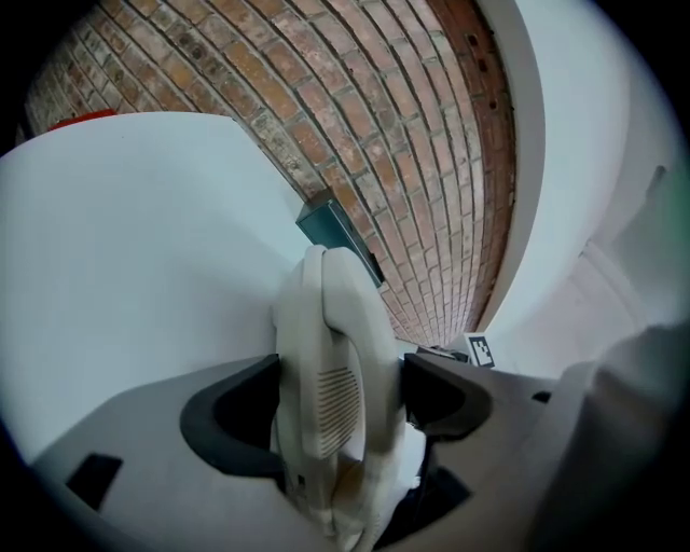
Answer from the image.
The z-distance from the camera to the spot at pixel [480, 336] is 20.2 centimetres.
Looking at the spot at pixel [451, 197] and the spot at pixel [402, 139], the one further back is the spot at pixel [451, 197].
Of the spot at pixel [311, 343] and the spot at pixel [205, 264], the one sitting further away is the spot at pixel [205, 264].
In this image, the depth of the spot at pixel [246, 284] is roughly 13.2 centimetres.
The distance separating the spot at pixel [451, 197] and the spot at pixel [480, 336] is roughly 43.8 centimetres.
The photo places the spot at pixel [337, 222] at a depth of 28.9 centimetres.
The estimated distance from the spot at pixel [246, 284] to the spot at pixel [311, 343] is 9.7 centimetres.
The segment joining the spot at pixel [337, 222] and the spot at pixel [402, 139] has a length of 28.0 centimetres.
